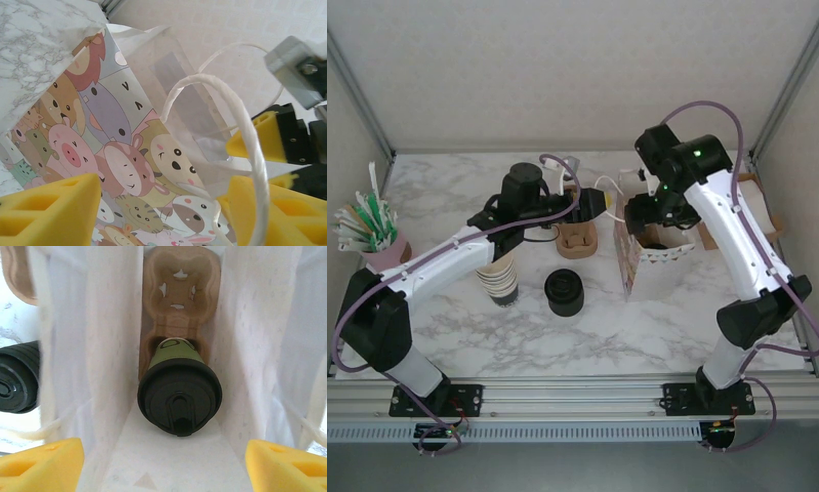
Along the gripper's pointing direction, how far is the fingertip plane from the spare carrier @ (14, 269)?
roughly 198 mm
Along the gripper's pointing direction, how far is the fingertip plane from the two-pocket bagged carrier @ (180, 292)?
roughly 272 mm
Determine the lateral and vertical displacement of the end effector required to align it with the two-pocket bagged carrier @ (180, 292) in the gripper frame.
right 23 mm, up 52 mm
What's the image-vertical offset of the spare carrier @ (14, 269) from the gripper's line in the wrist camera?
up 82 mm
How far is the spare carrier @ (14, 269) displaced sideways from the gripper fingers?
left 182 mm
